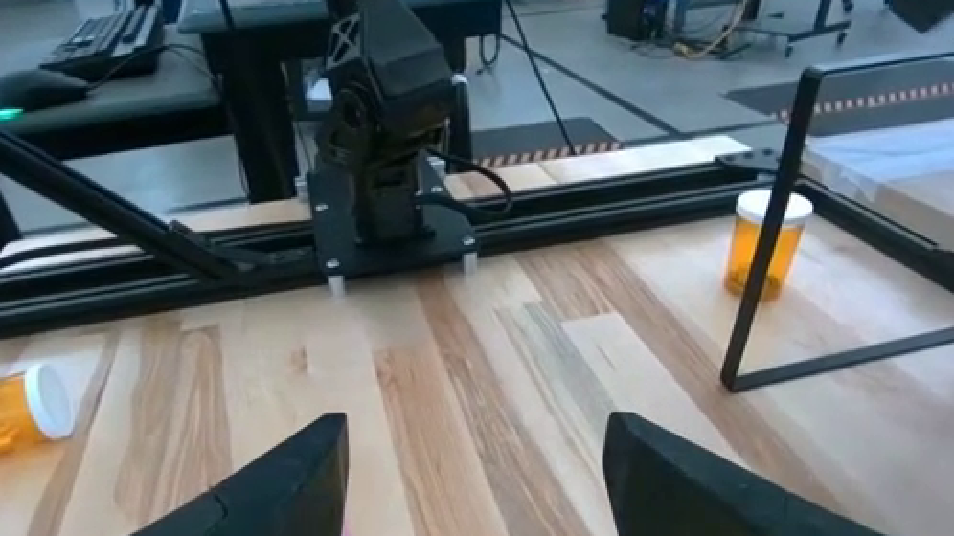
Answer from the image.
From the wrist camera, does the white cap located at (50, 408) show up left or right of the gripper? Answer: Left for the white cap located at (50, 408).
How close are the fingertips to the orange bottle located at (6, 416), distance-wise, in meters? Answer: It's 0.345m.
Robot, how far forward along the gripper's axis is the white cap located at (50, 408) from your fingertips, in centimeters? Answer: I'd say 22.5cm.
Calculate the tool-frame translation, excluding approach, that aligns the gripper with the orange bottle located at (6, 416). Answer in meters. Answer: Move the gripper 0.247m to the left and 0.110m down.
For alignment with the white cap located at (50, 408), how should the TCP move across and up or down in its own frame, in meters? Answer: The sideways and vertical offset from the gripper's axis to the white cap located at (50, 408) is 0.228m to the left and 0.111m down.
